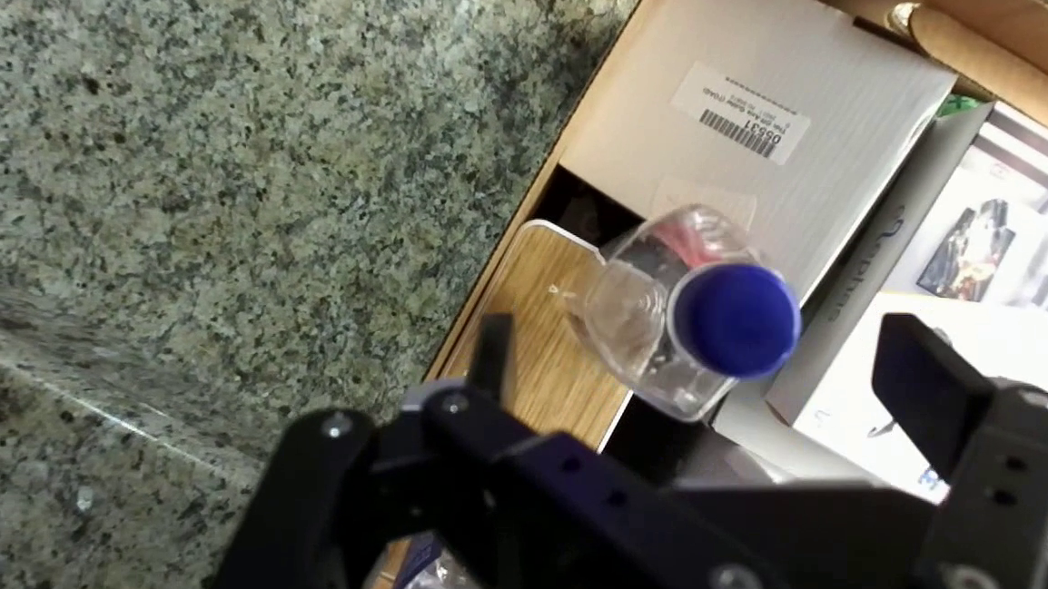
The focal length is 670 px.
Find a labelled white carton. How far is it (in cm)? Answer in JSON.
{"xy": [763, 66], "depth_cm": 33.6}
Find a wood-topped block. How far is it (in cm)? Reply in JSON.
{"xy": [552, 319], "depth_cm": 34.6}
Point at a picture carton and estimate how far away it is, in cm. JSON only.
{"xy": [989, 282], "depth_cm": 30.5}
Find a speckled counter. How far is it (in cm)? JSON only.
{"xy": [218, 128], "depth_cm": 49.1}
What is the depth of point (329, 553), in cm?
8.3
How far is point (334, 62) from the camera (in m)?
0.497
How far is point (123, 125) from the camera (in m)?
0.485
